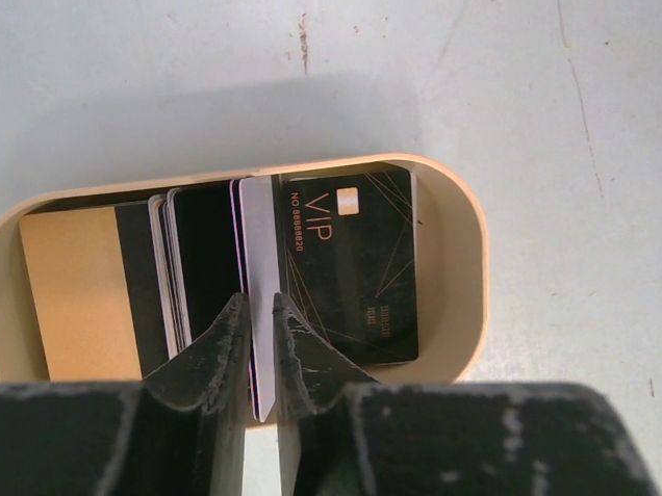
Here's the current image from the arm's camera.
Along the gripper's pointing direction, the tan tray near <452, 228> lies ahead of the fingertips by 44 mm.
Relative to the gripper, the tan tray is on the right.
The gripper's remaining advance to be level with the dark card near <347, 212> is 41 mm.
